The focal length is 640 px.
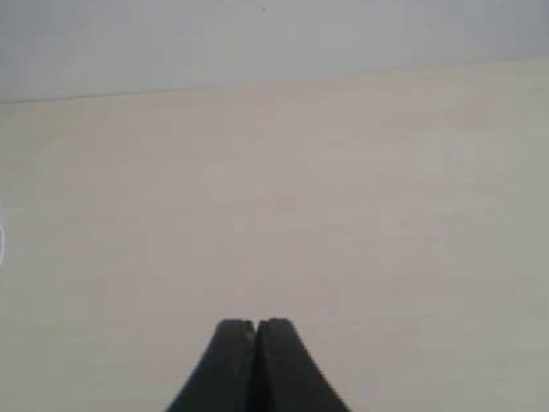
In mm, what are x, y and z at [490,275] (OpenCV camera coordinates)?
(138, 44, 421)

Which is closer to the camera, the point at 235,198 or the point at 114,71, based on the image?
the point at 235,198

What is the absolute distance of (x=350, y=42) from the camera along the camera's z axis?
67.5cm

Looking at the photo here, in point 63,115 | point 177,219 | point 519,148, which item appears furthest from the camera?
point 63,115

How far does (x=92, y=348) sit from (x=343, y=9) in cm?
43.2

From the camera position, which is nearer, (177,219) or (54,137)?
(177,219)

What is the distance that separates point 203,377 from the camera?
0.093 meters

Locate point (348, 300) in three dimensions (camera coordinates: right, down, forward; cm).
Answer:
(4.6, 5.8, 40.2)

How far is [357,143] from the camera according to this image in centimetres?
56.9

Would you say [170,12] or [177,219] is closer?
[177,219]

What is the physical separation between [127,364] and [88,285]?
76 mm

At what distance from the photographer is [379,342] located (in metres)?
0.373

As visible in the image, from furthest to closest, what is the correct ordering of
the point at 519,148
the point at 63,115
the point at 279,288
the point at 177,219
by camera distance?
the point at 63,115
the point at 519,148
the point at 177,219
the point at 279,288

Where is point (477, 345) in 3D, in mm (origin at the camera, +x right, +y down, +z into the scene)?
(114, 78, 370)

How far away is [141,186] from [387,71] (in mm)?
327

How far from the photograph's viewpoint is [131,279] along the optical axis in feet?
1.383

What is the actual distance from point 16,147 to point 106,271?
8.68 inches

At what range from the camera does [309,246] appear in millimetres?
447

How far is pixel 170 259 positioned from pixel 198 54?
0.296m

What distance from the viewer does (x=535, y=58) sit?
72.5cm

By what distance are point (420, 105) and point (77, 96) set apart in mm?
353

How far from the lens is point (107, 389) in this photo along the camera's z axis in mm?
347

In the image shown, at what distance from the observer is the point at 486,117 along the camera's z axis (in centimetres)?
60.8
